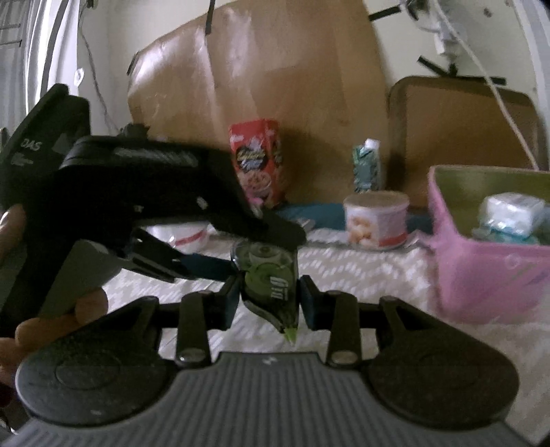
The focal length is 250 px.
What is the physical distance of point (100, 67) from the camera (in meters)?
0.68

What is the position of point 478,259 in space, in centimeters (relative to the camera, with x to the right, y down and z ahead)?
(14.5, 2.6, 13.0)

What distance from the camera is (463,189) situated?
0.35m

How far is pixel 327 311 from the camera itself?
0.299 ft

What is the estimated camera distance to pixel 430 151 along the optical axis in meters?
0.42

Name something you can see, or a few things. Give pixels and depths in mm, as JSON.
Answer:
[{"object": "pink box", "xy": [480, 274], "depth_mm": 131}]

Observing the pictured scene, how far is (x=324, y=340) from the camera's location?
0.578ft

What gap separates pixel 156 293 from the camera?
27.1 centimetres

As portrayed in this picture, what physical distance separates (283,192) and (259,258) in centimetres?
43.8

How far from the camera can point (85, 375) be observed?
4.0cm

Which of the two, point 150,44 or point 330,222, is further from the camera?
point 150,44

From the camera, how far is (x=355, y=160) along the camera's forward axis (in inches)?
18.40

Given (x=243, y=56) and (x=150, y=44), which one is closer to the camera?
(x=243, y=56)

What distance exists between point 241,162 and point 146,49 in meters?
0.56

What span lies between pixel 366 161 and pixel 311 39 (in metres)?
0.30

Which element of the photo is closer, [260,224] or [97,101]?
[260,224]

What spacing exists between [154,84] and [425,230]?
80.0cm

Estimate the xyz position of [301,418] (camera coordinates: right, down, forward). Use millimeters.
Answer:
(6, 37, 38)
